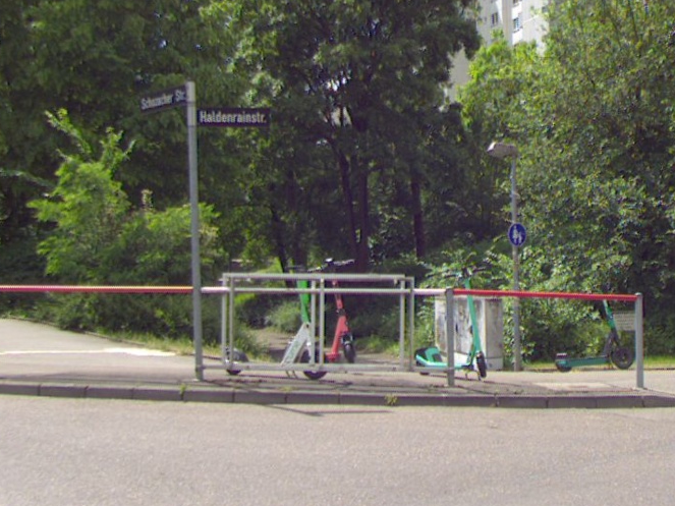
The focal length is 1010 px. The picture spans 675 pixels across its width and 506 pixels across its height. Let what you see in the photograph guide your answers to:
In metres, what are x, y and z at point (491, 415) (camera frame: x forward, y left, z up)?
(8.95, -1.38, -1.39)

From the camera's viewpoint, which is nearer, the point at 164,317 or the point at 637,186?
the point at 164,317

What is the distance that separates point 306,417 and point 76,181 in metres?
10.8

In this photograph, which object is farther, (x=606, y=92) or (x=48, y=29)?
(x=48, y=29)

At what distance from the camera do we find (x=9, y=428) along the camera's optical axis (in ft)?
27.5

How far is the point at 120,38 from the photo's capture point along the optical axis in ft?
73.4

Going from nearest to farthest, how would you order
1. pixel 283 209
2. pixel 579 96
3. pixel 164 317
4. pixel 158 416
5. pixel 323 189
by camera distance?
1. pixel 158 416
2. pixel 164 317
3. pixel 579 96
4. pixel 323 189
5. pixel 283 209

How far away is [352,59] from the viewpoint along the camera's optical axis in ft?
110

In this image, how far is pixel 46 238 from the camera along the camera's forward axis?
1916 centimetres

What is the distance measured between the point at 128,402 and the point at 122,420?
991 millimetres

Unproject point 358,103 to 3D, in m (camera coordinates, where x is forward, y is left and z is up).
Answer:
(32.02, -0.71, 4.54)

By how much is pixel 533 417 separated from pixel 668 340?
1074 cm

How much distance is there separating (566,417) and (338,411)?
80.3 inches

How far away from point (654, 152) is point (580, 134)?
3.65 meters

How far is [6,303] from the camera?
20154 mm

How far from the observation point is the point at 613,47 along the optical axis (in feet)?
64.3

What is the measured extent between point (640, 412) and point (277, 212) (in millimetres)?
33650

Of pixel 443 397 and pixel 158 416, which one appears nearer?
pixel 158 416

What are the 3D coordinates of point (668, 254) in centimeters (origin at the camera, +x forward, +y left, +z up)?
(1894, -632, -2)

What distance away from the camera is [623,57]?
68.2ft

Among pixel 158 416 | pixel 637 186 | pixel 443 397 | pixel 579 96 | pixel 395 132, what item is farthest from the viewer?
pixel 395 132

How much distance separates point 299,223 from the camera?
3524 cm

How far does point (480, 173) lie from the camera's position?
140 feet
